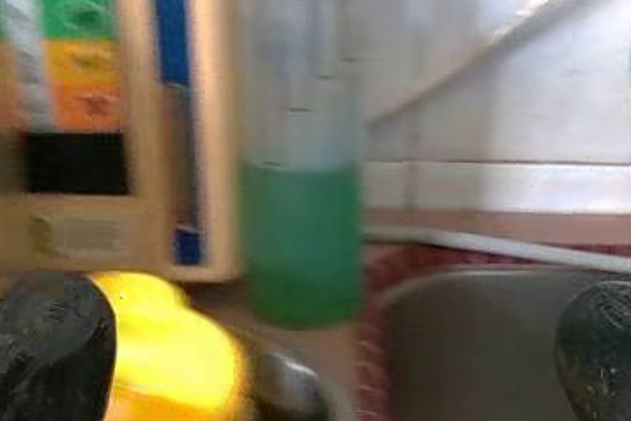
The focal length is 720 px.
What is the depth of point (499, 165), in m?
0.511
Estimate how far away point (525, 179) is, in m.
0.514
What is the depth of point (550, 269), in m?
0.448
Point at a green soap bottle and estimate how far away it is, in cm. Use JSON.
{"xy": [306, 149], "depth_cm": 32.6}
